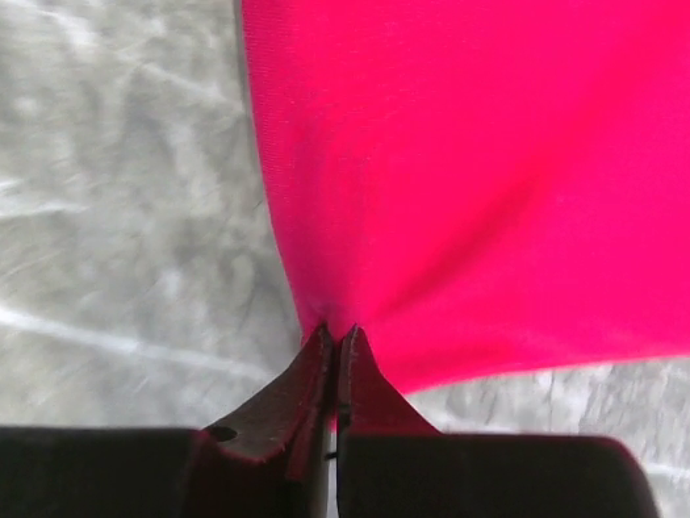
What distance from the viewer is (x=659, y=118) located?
0.483 ft

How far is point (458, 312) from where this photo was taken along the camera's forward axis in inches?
6.40

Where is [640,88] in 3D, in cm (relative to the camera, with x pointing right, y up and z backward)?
(8.3, 4.8, -14.3)

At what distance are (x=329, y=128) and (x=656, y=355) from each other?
5.88 inches

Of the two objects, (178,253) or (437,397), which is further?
(437,397)

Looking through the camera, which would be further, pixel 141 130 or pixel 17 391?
pixel 17 391

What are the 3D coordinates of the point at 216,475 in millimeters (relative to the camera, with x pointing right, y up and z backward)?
(-10, -16, -38)

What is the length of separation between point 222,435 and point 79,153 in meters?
0.093

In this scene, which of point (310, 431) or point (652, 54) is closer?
point (310, 431)

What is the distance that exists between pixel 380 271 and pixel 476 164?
41mm

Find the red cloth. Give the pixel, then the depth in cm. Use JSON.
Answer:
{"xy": [518, 161], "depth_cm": 14.8}

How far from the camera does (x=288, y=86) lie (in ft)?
0.435

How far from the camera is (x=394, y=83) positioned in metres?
0.135

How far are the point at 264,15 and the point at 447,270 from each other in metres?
0.086

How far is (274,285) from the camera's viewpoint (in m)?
0.156

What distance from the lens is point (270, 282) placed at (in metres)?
0.155

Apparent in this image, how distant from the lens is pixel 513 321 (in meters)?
0.169

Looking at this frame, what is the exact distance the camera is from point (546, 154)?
148mm
